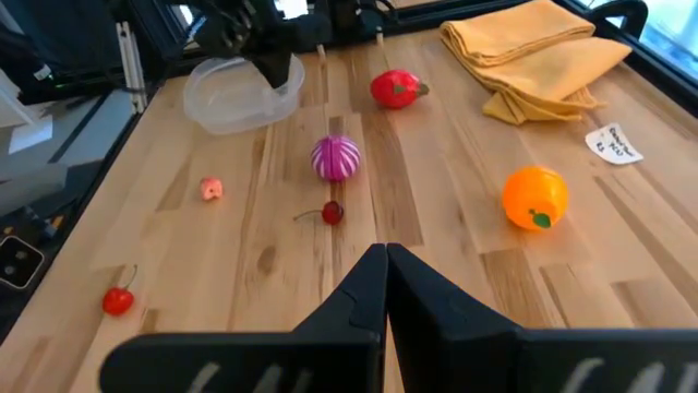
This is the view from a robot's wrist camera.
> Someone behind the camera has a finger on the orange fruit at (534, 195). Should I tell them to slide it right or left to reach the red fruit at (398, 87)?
left
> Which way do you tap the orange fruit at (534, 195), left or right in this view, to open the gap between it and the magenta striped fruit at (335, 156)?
right
